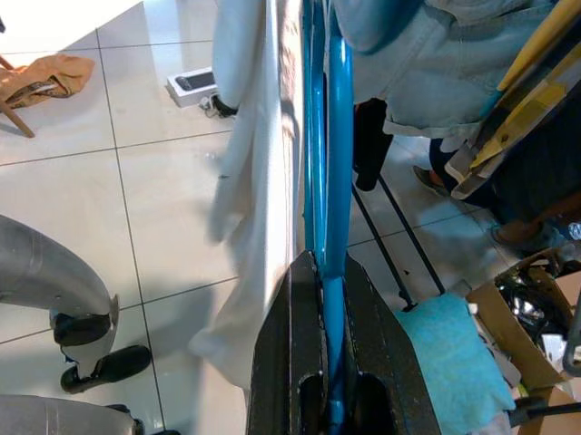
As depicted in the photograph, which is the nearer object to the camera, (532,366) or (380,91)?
(380,91)

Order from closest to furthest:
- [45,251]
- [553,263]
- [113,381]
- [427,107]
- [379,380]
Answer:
1. [379,380]
2. [45,251]
3. [427,107]
4. [113,381]
5. [553,263]

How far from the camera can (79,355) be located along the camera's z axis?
0.663 m

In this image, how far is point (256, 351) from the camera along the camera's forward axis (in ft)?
0.234

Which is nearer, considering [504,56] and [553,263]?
[504,56]

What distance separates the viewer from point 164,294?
1032 mm

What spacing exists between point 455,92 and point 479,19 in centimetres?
12.0

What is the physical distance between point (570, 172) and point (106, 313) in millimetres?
724

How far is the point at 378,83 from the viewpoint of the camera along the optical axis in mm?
649

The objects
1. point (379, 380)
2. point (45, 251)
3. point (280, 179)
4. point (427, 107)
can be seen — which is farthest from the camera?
point (427, 107)

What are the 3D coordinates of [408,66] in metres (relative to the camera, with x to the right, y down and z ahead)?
(0.199, -0.238, 0.599)

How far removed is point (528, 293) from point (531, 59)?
0.848 meters

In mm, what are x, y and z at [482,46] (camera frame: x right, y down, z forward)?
(288, -243, 535)

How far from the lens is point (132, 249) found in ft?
3.595

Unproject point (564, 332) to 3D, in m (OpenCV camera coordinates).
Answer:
(0.779, 0.340, 1.019)

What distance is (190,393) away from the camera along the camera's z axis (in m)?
0.897

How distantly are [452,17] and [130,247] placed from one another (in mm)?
990

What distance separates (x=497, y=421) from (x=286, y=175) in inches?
37.52

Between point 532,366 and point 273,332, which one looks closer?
point 273,332

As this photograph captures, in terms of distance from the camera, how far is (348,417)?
70 mm

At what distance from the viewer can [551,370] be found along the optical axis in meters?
0.915

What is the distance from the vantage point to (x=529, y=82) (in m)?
0.492
